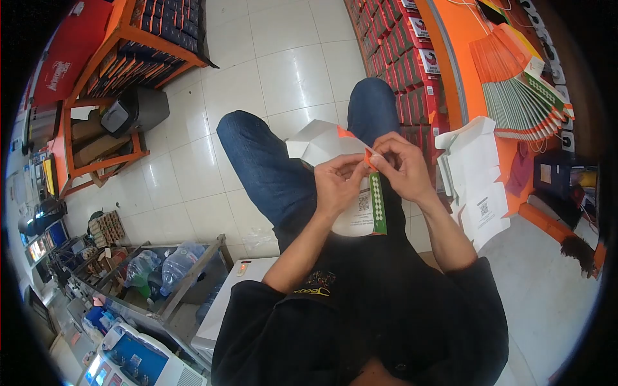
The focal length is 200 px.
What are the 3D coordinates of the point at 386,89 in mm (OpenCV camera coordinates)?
(212, -299, 451)

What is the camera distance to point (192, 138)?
1140mm

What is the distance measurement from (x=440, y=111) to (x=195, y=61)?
129.1 cm

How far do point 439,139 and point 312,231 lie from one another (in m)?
0.311

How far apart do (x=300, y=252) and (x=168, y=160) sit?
4.585ft

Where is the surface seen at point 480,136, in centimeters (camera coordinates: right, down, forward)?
(37.5, -13.5, 29.4)

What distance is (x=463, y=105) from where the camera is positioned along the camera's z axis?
0.963 feet

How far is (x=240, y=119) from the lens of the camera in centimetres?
47.9

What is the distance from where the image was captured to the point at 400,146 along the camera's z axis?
0.923ft

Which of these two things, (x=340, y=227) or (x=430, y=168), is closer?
(x=340, y=227)

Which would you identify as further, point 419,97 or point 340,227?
point 419,97

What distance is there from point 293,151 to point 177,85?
49.74 inches

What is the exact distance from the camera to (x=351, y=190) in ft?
1.032

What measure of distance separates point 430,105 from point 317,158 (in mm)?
361

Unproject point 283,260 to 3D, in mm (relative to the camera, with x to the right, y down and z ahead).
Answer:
(-48, 118, 360)

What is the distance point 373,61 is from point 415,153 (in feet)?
2.364

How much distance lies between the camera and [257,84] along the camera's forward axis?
1.015m

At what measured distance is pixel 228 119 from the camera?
18.37 inches

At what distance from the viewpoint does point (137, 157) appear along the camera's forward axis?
3.484 feet

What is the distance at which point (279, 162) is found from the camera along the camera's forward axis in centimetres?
46.9
